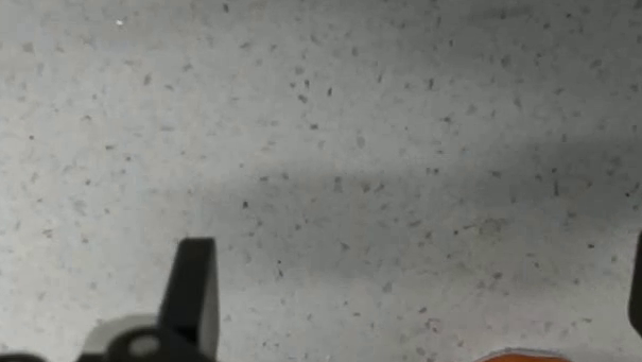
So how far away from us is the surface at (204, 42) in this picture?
I'd estimate 218 millimeters.
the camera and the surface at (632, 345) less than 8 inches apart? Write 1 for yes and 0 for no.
0
